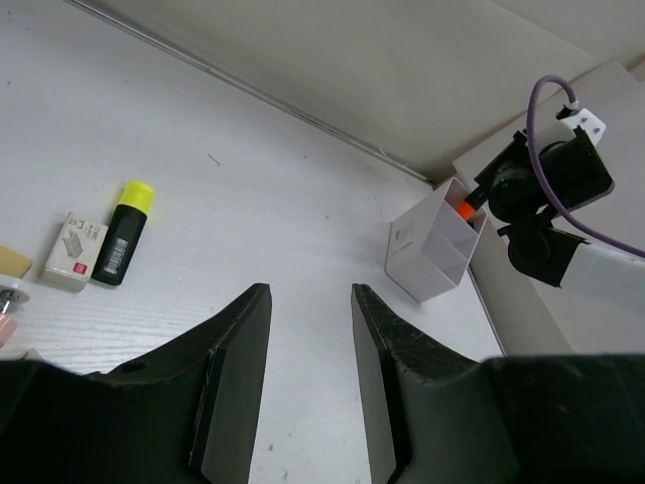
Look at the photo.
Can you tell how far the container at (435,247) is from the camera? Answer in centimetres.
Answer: 61.5 centimetres.
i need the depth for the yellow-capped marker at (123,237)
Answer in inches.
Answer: 13.1 inches.
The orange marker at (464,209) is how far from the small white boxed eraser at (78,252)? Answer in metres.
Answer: 0.547 metres.
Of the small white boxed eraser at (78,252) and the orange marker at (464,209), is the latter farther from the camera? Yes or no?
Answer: Yes.
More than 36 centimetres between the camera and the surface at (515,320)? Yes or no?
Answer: Yes.
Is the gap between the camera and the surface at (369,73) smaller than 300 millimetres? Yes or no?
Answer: No.
